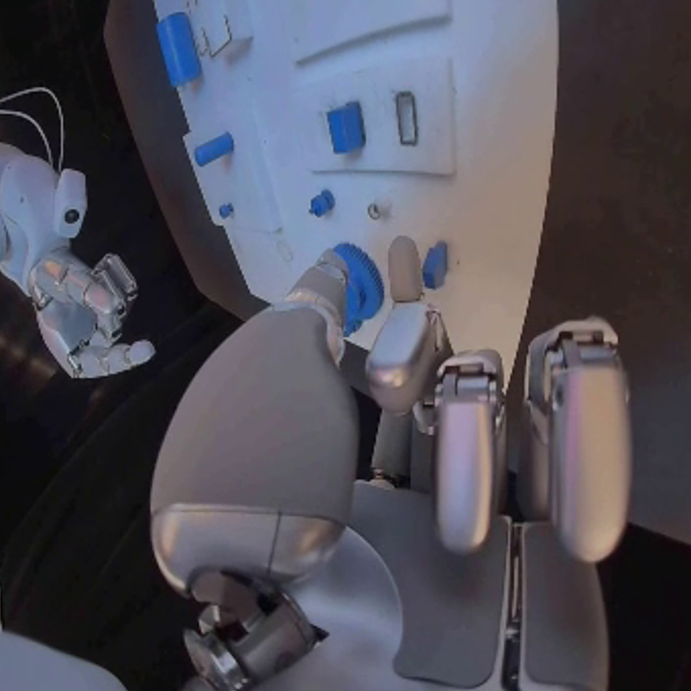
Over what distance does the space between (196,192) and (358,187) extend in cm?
33.0

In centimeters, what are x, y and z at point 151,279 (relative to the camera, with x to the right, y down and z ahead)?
(-72.0, -18.4, 87.4)

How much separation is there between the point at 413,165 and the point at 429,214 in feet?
0.10

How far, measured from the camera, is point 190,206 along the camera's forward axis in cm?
42.9

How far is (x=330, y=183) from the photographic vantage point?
0.21 m

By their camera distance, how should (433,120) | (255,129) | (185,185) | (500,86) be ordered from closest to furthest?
1. (500,86)
2. (433,120)
3. (255,129)
4. (185,185)

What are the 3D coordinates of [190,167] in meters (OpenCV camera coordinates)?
(-0.244, -0.215, 0.356)

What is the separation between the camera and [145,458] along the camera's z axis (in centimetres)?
60.6

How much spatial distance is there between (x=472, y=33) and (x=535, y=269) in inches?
4.47

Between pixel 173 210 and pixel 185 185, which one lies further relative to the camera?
pixel 173 210

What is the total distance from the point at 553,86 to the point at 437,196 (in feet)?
0.28

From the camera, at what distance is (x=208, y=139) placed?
257 mm

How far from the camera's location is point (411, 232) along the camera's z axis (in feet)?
0.61

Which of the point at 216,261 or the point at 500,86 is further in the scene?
the point at 216,261

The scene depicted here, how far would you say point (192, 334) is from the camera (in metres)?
0.86

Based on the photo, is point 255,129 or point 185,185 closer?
point 255,129

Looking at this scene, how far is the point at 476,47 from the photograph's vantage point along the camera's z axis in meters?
0.09

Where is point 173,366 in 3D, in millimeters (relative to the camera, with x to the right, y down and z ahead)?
(-537, 59, 777)

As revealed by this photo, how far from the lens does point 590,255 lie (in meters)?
0.12

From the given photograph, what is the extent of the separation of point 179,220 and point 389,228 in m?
0.51

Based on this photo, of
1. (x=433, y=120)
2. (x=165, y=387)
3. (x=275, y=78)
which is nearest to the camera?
(x=433, y=120)

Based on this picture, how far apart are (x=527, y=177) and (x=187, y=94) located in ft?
1.19

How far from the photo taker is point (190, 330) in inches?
34.33
